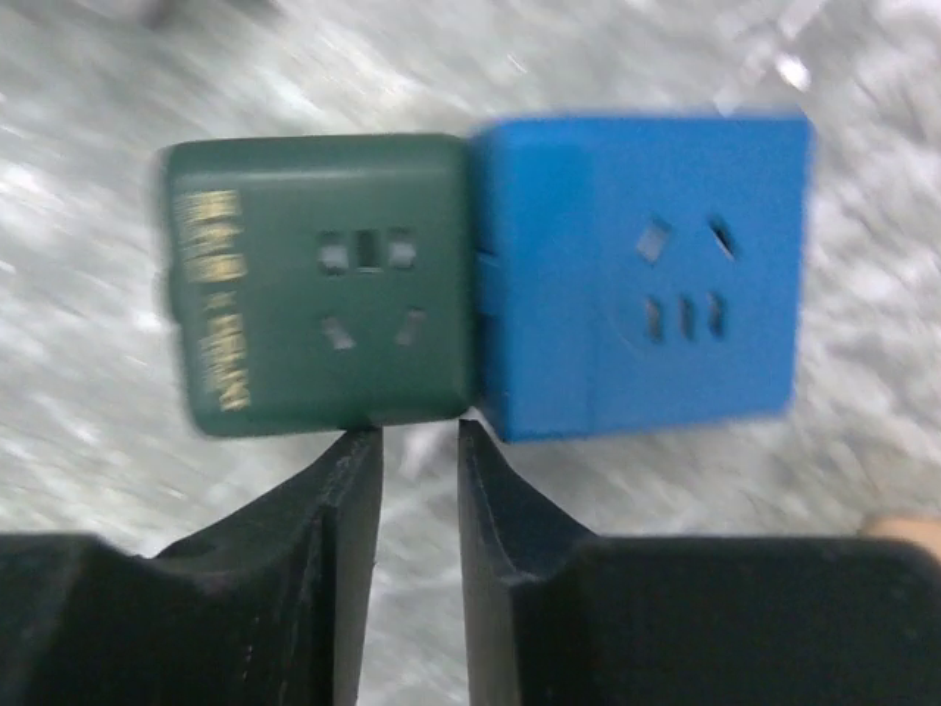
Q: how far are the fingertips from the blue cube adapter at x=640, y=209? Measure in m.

0.071 metres

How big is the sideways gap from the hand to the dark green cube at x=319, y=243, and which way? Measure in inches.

0.6 inches to the left

